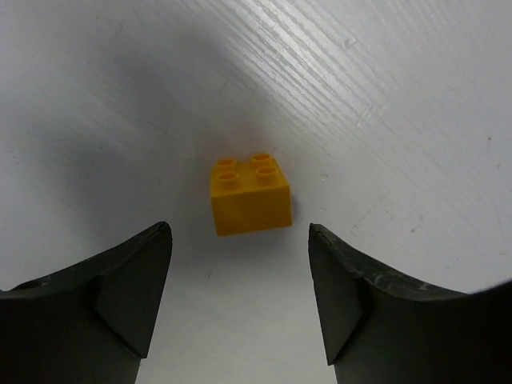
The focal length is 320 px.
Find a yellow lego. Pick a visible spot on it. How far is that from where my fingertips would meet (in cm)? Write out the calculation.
Where the fingertips would meet: at (238, 230), depth ≈ 14.9 cm
Yellow lego: at (250, 192), depth ≈ 12.3 cm
Ahead = object depth - fingertip depth = 12.3 - 14.9 = -2.6 cm
Right of the fingertips ≈ 0.5 cm
Down from the fingertips ≈ -1.8 cm
Distance = √(ahead² + right² + down²) = √((-2.6)² + 0.5² + (-1.8)²) = 3.2 cm
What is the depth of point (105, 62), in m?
0.12
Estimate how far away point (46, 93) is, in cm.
12.8
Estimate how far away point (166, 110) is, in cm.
13.6
